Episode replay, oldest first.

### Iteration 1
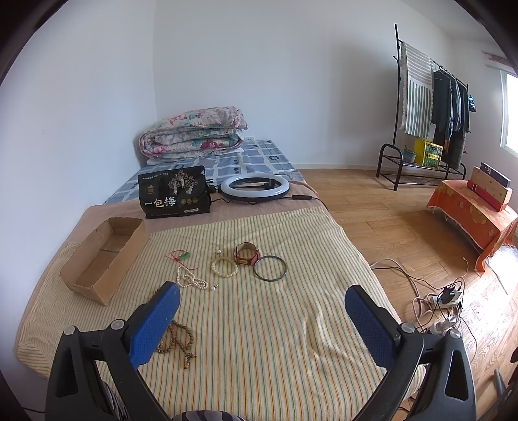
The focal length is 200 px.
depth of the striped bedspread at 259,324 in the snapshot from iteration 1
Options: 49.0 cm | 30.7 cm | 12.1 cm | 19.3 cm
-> 30.7 cm

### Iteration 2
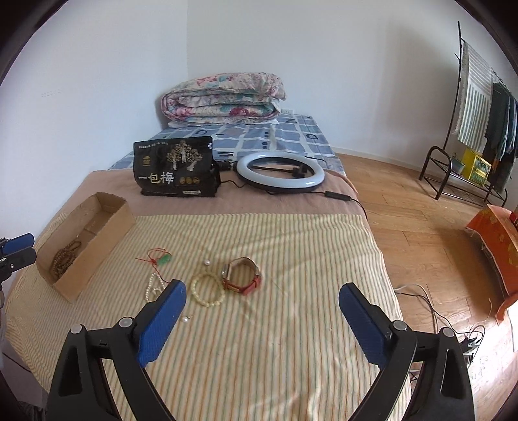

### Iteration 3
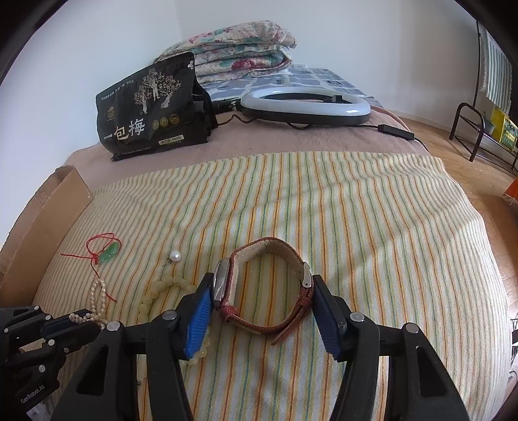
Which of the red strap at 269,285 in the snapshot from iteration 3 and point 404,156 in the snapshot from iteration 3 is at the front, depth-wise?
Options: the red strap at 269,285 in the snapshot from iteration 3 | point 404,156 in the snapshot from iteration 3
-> the red strap at 269,285 in the snapshot from iteration 3

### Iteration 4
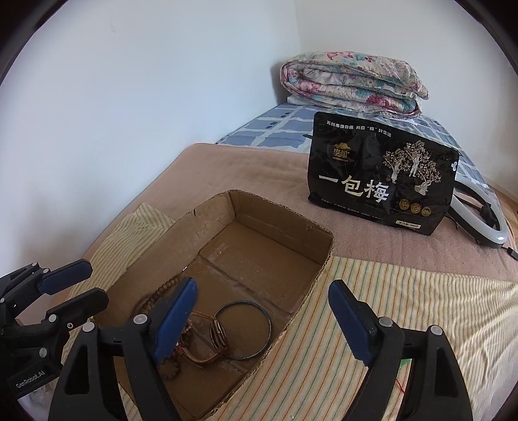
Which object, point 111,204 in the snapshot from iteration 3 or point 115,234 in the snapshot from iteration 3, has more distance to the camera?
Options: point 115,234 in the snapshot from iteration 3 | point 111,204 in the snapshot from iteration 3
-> point 111,204 in the snapshot from iteration 3
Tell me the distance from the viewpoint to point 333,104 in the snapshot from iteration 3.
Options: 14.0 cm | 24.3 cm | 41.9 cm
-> 24.3 cm
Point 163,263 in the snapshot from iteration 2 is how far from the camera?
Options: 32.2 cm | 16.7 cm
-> 32.2 cm
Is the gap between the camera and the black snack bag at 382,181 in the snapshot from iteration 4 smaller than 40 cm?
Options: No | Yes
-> Yes
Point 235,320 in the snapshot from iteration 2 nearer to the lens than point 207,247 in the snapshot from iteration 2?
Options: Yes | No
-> Yes
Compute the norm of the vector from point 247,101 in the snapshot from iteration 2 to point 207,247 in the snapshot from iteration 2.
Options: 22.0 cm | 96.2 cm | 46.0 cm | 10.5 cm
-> 96.2 cm
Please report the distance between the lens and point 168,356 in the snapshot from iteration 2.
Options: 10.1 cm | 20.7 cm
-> 20.7 cm
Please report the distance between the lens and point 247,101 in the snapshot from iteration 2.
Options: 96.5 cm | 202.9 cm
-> 96.5 cm
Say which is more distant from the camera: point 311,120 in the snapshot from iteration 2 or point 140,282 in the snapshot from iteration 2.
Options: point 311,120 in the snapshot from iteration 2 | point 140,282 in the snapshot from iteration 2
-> point 311,120 in the snapshot from iteration 2
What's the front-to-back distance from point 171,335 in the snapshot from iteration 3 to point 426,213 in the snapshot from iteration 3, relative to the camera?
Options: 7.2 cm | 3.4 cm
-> 7.2 cm
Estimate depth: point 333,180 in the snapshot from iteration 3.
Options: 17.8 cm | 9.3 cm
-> 17.8 cm
